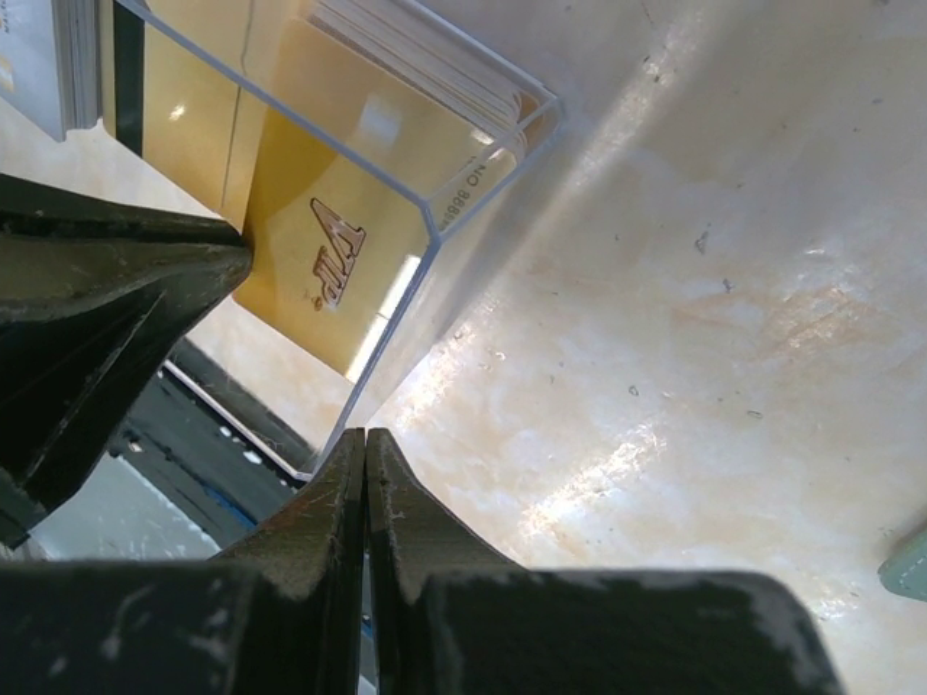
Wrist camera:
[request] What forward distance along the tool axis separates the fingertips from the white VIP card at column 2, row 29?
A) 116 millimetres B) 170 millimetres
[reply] A
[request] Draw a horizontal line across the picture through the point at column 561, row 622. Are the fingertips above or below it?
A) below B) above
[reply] B
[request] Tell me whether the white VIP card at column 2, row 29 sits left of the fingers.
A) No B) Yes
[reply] B
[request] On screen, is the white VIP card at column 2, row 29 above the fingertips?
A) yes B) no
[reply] A
